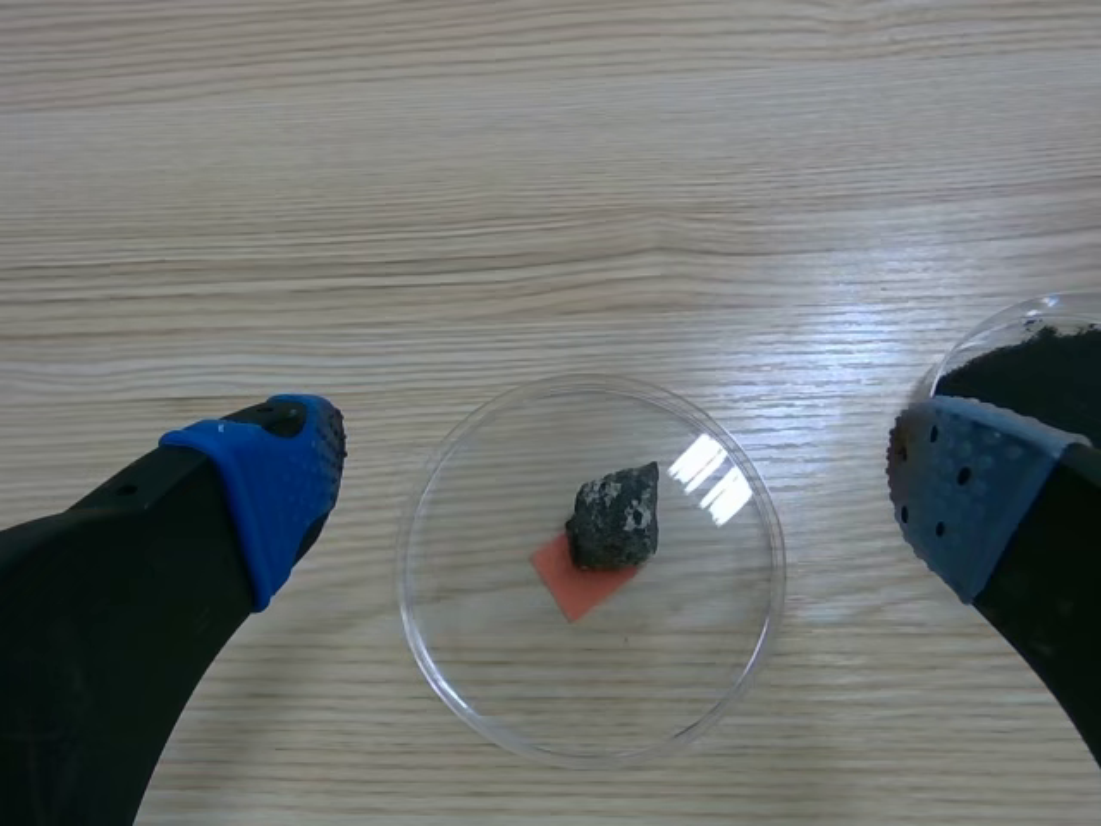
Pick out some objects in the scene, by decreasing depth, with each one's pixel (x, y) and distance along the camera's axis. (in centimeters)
1. clear petri dish: [1064, 314]; 18.1 cm
2. black powder: [1051, 377]; 17.4 cm
3. red paper square: [575, 591]; 16.5 cm
4. clear petri dish: [652, 668]; 15.8 cm
5. black rock: [613, 525]; 14.7 cm

